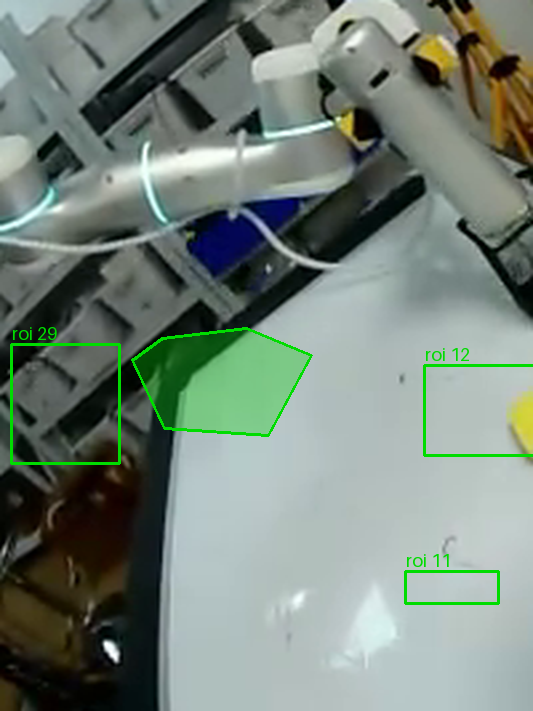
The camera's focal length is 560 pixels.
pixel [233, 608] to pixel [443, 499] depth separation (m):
0.081
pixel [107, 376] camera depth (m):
2.545
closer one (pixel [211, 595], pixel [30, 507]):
pixel [211, 595]
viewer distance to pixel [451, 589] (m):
0.336
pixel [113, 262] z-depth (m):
2.145
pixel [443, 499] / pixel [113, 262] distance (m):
1.951
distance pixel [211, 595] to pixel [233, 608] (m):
0.038
